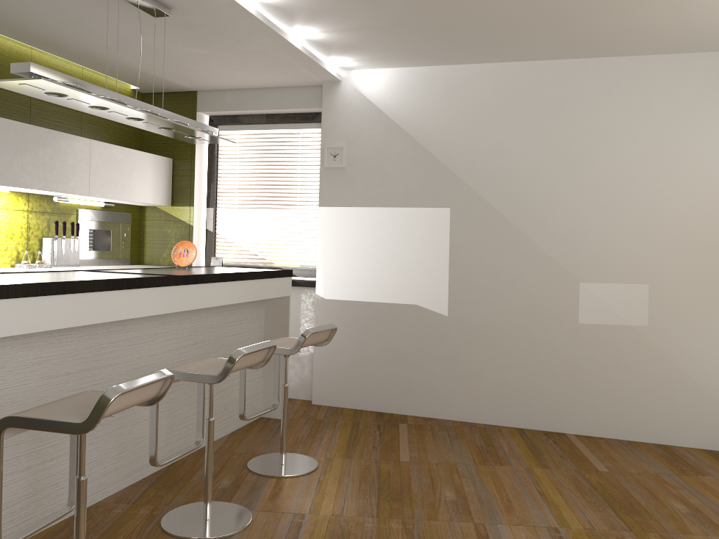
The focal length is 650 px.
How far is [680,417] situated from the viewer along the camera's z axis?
180 inches

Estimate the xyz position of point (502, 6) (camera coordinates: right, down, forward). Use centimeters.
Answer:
(83, -153, 379)

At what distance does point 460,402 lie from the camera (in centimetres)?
505

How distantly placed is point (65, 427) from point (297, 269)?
12.3ft

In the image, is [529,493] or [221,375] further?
[529,493]

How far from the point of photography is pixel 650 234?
181 inches

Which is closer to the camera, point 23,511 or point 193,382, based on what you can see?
point 23,511

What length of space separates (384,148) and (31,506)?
348 cm

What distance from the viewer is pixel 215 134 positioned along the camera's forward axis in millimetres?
4326

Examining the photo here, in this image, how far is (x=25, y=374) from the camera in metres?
2.80

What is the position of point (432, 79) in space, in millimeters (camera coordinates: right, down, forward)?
(570, -1481, 5066)

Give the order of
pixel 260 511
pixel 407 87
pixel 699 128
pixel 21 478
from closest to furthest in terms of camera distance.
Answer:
1. pixel 21 478
2. pixel 260 511
3. pixel 699 128
4. pixel 407 87

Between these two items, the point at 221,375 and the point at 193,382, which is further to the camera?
the point at 193,382

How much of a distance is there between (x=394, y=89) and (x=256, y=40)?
1.28 metres

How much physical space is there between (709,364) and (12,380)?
4.27 m

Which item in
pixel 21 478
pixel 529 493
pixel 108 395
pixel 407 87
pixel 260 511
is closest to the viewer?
pixel 108 395

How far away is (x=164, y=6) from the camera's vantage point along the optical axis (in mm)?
3731

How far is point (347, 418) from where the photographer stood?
5.01 metres

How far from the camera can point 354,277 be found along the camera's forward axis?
17.4 feet

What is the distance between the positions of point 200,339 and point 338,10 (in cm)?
220

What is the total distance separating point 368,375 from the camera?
528 cm

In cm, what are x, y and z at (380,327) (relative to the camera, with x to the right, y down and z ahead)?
(17, 47, 524)

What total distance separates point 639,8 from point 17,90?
334cm
